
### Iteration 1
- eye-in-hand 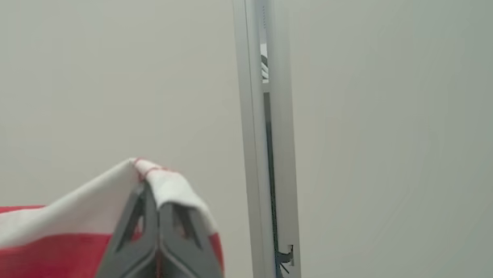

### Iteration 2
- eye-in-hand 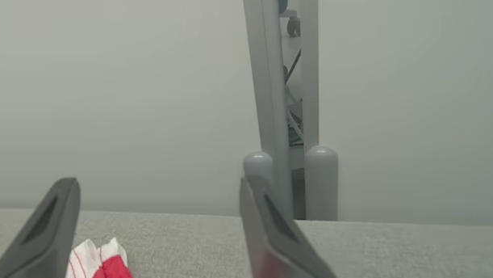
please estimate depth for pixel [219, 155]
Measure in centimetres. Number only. 54
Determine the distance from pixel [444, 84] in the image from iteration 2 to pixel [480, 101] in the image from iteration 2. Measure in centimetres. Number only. 4
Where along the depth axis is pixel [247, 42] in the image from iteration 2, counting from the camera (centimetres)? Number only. 46
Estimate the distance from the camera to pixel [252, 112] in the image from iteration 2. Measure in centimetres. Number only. 50
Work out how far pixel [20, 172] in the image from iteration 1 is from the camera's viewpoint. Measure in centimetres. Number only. 70
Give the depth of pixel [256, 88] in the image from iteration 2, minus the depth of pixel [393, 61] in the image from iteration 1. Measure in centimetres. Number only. -12
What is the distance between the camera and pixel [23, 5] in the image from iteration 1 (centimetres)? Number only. 69
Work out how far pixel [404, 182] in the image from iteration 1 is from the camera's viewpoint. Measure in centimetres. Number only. 61
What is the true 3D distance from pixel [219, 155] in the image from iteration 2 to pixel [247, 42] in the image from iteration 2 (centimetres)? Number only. 16
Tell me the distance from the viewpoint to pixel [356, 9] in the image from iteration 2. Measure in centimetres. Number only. 44
